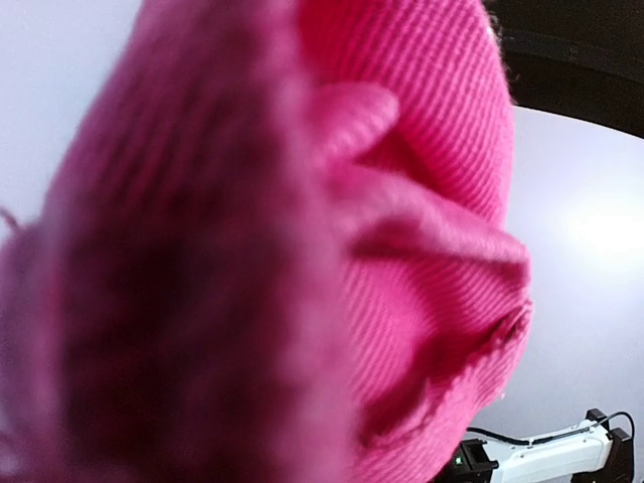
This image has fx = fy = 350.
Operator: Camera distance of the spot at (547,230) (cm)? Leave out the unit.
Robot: 53.9
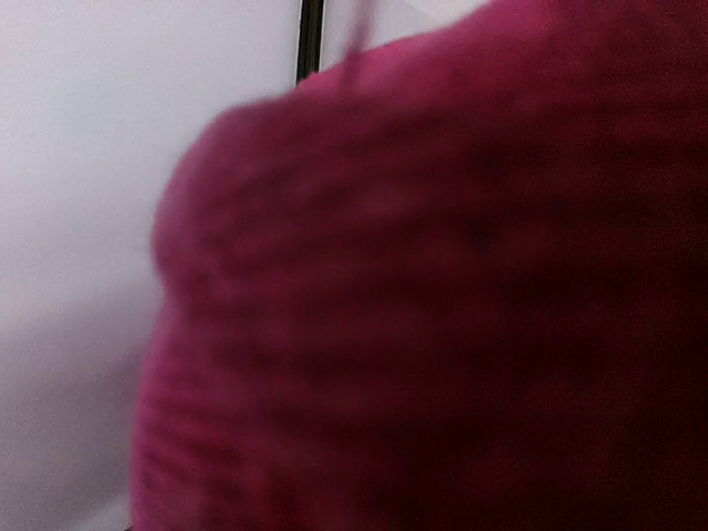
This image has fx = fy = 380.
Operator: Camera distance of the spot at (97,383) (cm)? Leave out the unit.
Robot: 38.5
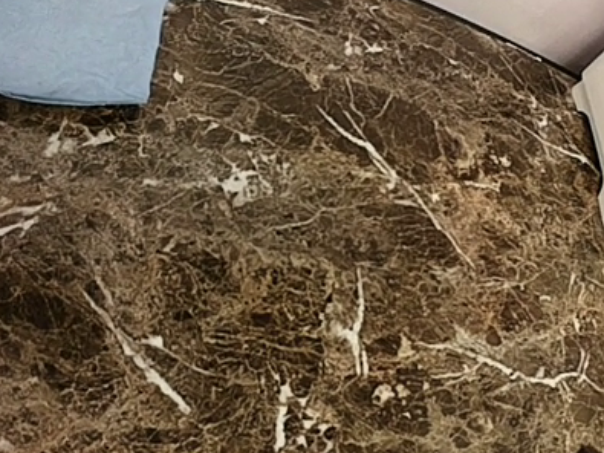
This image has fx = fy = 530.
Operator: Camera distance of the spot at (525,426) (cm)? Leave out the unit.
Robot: 35.7
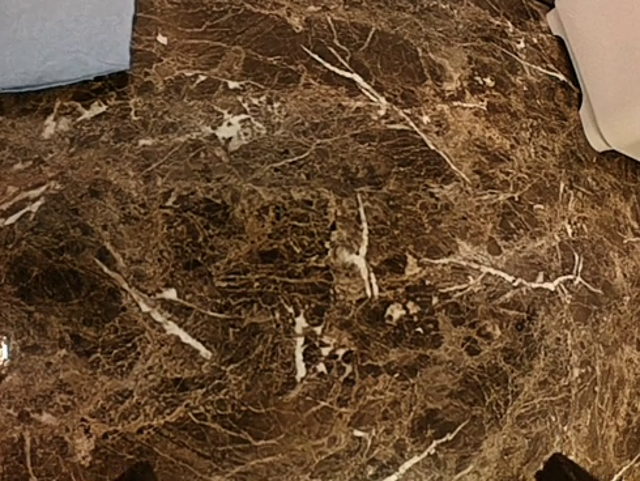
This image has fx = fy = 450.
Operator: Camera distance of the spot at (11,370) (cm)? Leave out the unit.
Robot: 19.4
